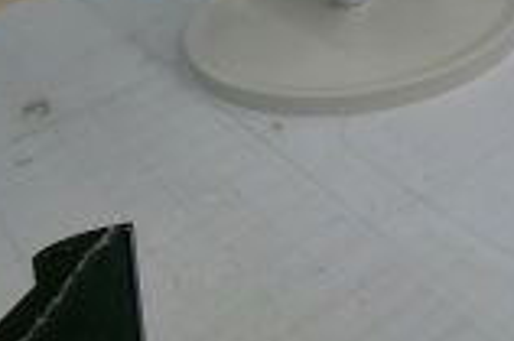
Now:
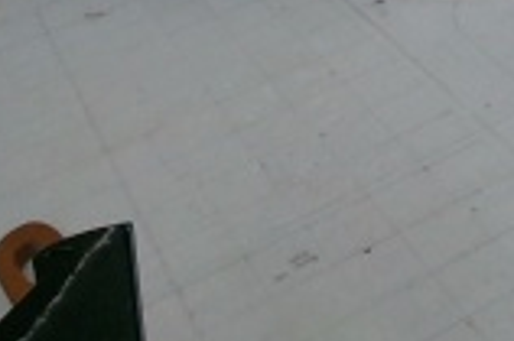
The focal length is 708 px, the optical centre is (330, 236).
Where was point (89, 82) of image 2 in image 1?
[18, 223]
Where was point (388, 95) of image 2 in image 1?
[286, 208]
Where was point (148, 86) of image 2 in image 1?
[72, 221]
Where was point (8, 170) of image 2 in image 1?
out of view
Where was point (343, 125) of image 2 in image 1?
[246, 238]
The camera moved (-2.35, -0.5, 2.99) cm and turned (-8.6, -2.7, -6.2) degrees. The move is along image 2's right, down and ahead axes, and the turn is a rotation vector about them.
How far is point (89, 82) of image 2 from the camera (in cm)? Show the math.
Match in image 1: (18, 223)
Lens distortion: small
Without the rotation = (18, 223) rotated by (8.6, 2.7, 6.2) degrees = (61, 85)
Disparity in x = 61 - 89 = -28 px
Pixels from centre = 61 - 330 = -269 px
Depth = (focal length × move right - pixels from centre × move ahead) / disparity = (708 × (-2.35) - (-269) × 2.99) / (-28) = (-1663.8 - (-804.31)) / (-28) = -859.49 / (-28) = 30.7 cm
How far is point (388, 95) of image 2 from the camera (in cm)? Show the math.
Match in image 1: (286, 208)
Lens distortion: small
Without the rotation = (286, 208) rotated by (8.6, 2.7, 6.2) degrees = (328, 98)
Disparity in x = 328 - 388 = -60 px
Pixels from centre = 328 - 330 = -2 px
Depth = (focal length × move right - pixels from centre × move ahead) / disparity = (708 × (-2.35) - (-2) × 2.99) / (-60) = (-1663.8 - (-5.98)) / (-60) = -1657.82 / (-60) = 27.6 cm
